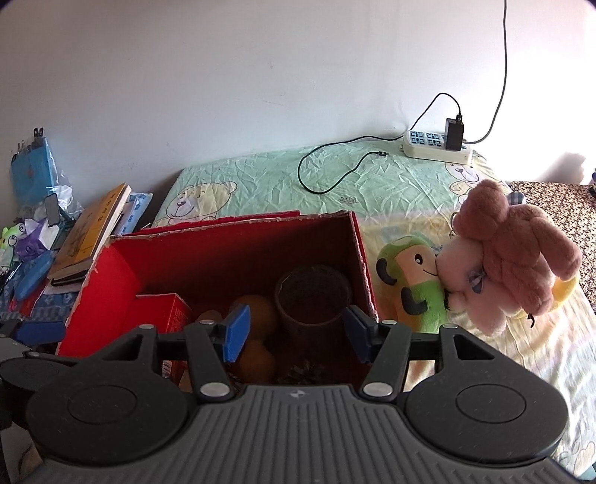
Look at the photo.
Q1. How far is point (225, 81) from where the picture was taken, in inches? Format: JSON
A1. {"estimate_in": 21.6}

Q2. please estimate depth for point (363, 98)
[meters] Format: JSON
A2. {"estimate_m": 0.594}

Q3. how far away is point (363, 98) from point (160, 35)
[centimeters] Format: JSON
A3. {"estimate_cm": 50.7}

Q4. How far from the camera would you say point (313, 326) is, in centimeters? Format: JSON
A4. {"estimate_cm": 26.2}

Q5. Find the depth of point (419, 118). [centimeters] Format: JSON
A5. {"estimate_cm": 60.4}

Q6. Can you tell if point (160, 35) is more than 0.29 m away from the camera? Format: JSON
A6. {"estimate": true}

